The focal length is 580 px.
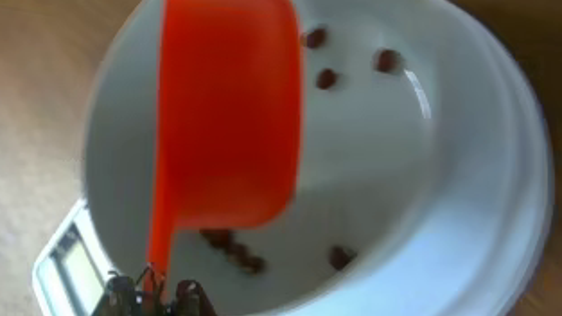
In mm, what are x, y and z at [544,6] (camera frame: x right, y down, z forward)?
(93, -55, 226)

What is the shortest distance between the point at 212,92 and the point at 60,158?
255 millimetres

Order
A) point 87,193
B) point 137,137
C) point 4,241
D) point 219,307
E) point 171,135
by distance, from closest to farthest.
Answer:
point 171,135
point 219,307
point 87,193
point 137,137
point 4,241

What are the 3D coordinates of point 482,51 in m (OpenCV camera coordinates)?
(0.059, -0.033, 0.187)

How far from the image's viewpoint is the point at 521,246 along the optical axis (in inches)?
7.33

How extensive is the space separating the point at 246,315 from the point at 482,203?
75 mm

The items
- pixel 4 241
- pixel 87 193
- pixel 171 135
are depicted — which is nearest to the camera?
pixel 171 135

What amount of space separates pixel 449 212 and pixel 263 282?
5.9cm

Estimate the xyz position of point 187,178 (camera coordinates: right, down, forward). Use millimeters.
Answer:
(-17, 4, 104)

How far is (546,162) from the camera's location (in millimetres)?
195

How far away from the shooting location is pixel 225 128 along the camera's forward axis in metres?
0.10

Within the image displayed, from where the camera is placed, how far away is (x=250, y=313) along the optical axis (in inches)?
5.91

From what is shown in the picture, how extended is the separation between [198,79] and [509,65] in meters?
0.13

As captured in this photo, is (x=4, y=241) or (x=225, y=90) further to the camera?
(x=4, y=241)

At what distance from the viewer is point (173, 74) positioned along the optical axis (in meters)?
0.10

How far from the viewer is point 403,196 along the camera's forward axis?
18.4cm

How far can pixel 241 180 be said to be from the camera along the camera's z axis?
0.354 ft

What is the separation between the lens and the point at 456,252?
0.18 meters

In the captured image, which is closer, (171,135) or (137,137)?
(171,135)

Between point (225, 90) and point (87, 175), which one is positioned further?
point (87, 175)

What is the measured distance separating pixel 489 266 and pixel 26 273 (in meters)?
0.24

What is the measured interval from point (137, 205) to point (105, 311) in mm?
122

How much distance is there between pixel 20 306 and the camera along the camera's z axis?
31.2cm
